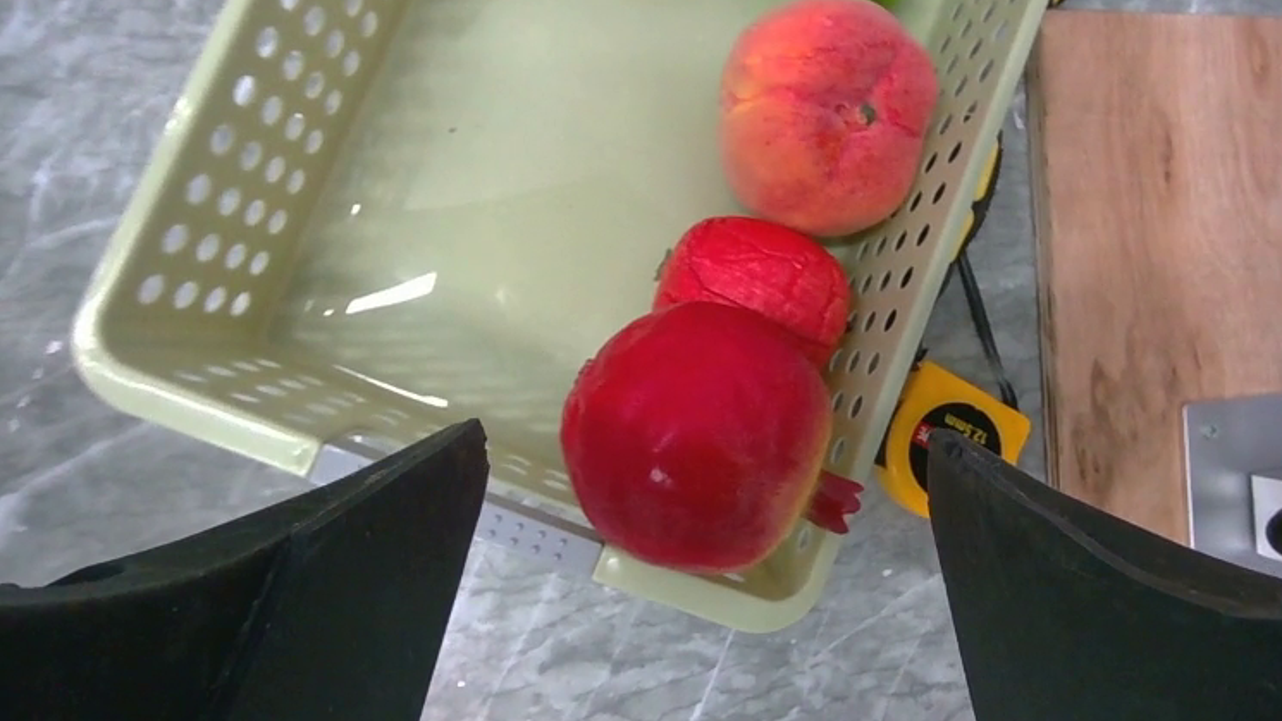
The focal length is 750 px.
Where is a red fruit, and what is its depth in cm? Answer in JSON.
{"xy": [744, 262], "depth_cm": 23.7}
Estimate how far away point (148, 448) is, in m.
0.261
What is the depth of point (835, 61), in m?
0.231
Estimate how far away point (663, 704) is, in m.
0.295
